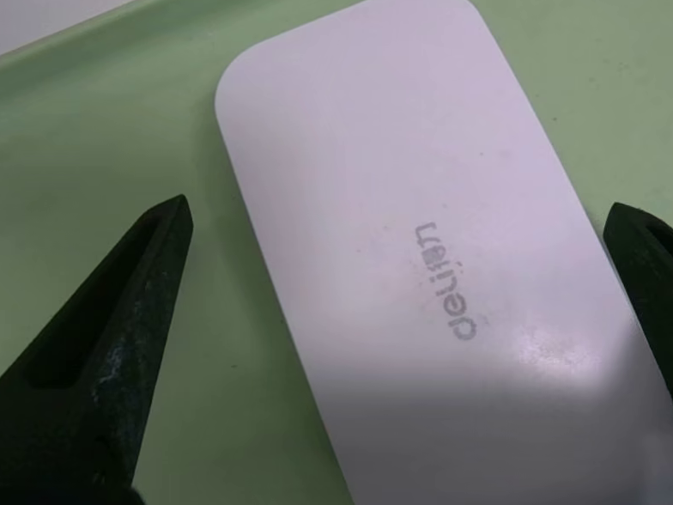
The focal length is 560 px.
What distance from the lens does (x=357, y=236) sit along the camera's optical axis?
0.12 metres

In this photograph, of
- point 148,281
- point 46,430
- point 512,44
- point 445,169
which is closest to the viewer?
point 46,430

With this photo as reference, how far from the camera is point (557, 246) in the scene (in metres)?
0.11

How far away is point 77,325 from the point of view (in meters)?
0.09

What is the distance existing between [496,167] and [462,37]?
33 mm

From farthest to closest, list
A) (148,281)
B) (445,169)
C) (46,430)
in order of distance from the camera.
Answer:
(445,169) → (148,281) → (46,430)

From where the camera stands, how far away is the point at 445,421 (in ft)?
0.34

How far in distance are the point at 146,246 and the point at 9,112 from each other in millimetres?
78

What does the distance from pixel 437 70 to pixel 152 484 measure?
11.7cm

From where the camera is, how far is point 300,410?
0.13m

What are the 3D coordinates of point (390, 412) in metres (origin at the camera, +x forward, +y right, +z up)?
(0.109, 0.011, -0.031)

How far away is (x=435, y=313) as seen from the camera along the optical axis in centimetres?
11.2

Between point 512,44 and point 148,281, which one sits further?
point 512,44

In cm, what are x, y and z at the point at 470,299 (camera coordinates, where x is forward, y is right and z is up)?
(11.2, 2.7, -0.9)

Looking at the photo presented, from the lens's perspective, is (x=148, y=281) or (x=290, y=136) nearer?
(x=148, y=281)

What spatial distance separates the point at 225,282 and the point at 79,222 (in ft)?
0.14

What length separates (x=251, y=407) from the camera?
0.14m

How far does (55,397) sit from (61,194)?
0.09 meters

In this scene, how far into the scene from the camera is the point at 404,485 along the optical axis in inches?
4.04

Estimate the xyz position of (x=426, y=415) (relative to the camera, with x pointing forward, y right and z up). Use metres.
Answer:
(0.106, 0.017, -0.031)

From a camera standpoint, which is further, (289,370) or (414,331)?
(289,370)

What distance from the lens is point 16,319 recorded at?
0.468ft

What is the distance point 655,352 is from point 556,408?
0.02 metres
